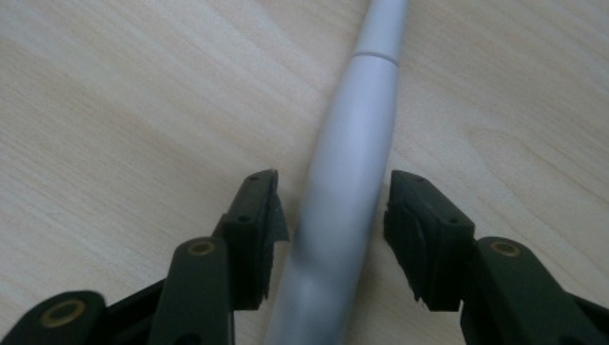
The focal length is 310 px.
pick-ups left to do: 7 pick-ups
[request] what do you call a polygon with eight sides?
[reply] an octagon
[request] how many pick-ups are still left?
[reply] there are 7 pick-ups left.
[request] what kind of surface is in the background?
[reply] a light wood-grain surface
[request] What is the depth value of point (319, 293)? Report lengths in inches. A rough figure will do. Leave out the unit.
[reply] 4
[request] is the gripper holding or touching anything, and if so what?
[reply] nothing clearly gripped, just open around a pale handle-like object
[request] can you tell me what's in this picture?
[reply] two black gripper fingers are on either side of a smooth, pale, tapered object lying on a light wood-grain surface.
